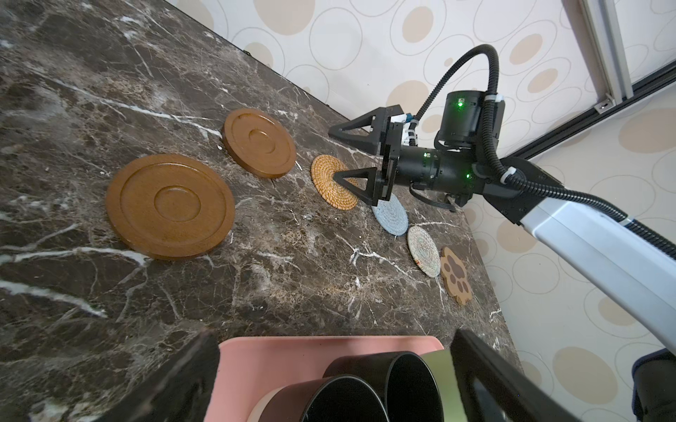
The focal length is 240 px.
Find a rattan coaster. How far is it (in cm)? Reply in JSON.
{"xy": [327, 164], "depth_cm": 42.8}
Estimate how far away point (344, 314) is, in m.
0.320
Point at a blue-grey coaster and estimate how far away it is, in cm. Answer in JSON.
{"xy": [390, 213], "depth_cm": 49.2}
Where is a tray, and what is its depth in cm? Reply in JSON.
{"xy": [264, 364], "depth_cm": 23.3}
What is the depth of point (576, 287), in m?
0.592
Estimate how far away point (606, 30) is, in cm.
45.4
